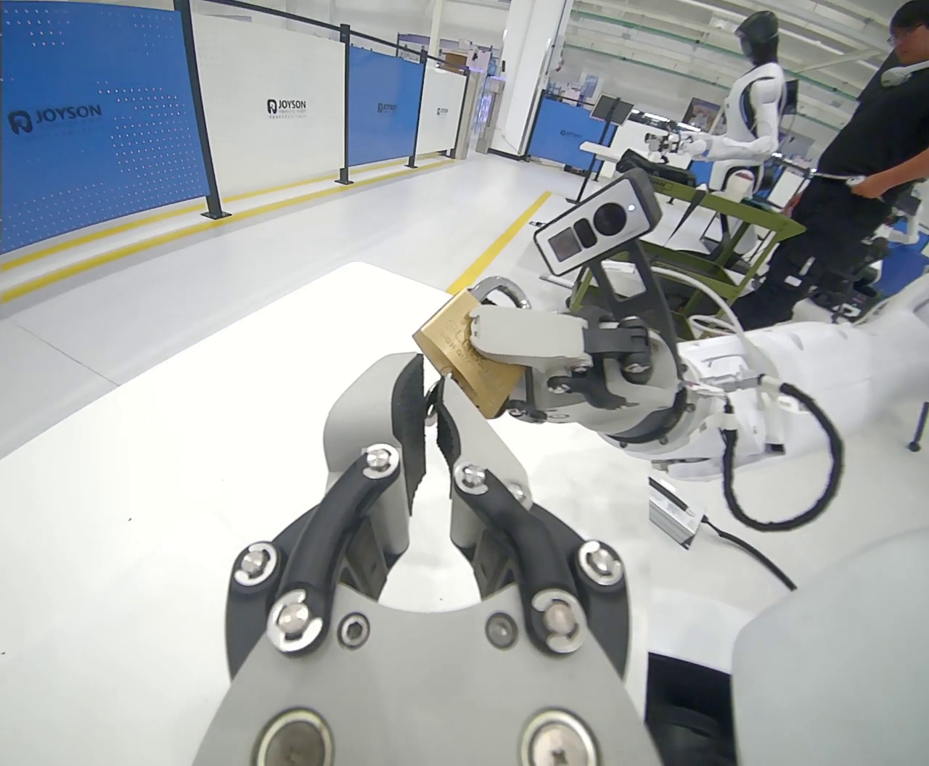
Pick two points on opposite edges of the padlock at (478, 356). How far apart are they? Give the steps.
True size ≈ 4.3 cm
Edge pixels: (437, 312), (510, 391)
Apparent size = √((510 - 437)² + (391 - 312)²) = 108 px
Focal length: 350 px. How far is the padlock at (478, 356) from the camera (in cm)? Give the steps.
Depth = focal length · true size / apparent size = 350 · 4.3 / 108 = 13.9 cm
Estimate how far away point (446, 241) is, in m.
2.681
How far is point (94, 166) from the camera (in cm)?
153.3
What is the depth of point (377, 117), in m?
3.479
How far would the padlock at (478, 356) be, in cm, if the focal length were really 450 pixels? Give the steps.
Depth = focal length · true size / apparent size = 450 · 4.3 / 108 = 17.9 cm
